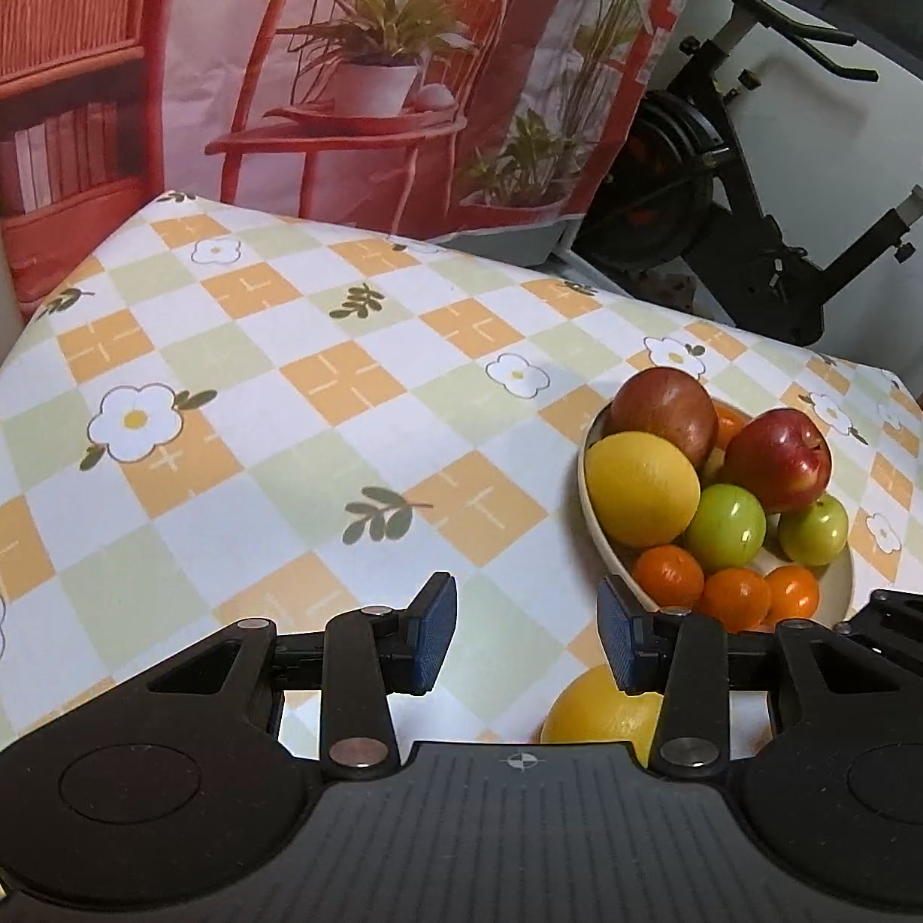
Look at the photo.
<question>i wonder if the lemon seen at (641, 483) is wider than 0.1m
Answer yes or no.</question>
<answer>No.</answer>
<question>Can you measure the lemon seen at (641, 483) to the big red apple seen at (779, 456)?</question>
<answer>0.084m.</answer>
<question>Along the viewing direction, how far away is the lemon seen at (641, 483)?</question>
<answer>0.264m.</answer>
